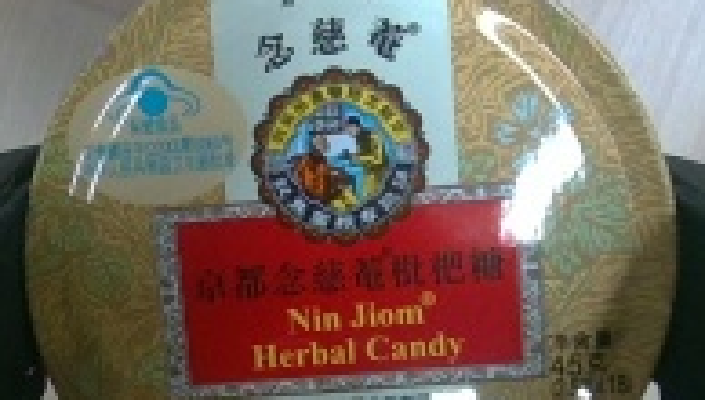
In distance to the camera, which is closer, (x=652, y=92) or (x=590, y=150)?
(x=590, y=150)

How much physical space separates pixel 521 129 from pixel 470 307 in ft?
0.063

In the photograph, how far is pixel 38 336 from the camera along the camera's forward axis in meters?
0.083

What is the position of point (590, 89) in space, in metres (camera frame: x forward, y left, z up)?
(0.084, -0.024, 0.011)

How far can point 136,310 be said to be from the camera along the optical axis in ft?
0.270

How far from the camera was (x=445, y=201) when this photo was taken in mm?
83

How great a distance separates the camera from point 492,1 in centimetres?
8.2

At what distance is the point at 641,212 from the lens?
8.6cm

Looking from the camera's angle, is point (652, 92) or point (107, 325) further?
point (652, 92)

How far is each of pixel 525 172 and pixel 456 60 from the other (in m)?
0.014

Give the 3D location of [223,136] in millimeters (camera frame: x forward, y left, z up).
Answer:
(81, 14, 7)

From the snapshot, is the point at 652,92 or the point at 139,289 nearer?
the point at 139,289

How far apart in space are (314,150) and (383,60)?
0.012 metres

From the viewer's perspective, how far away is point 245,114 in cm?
8.1

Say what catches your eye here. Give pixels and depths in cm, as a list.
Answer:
- candy tin (354, 249): 8.3 cm

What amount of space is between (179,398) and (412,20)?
4.7 cm

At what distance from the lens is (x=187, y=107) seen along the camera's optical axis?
0.264ft

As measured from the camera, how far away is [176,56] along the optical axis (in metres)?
0.080
